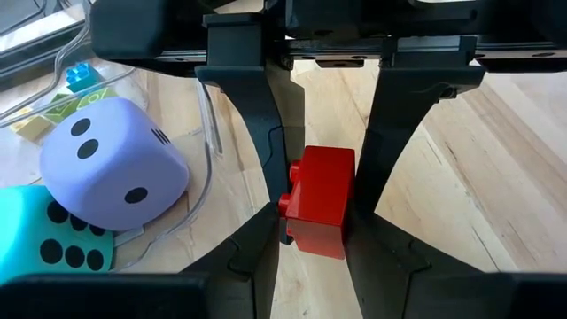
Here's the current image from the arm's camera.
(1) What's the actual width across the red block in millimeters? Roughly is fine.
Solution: 23 mm
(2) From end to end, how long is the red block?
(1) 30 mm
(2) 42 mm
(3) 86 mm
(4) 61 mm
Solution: 2
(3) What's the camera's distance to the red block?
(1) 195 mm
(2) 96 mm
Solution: 2
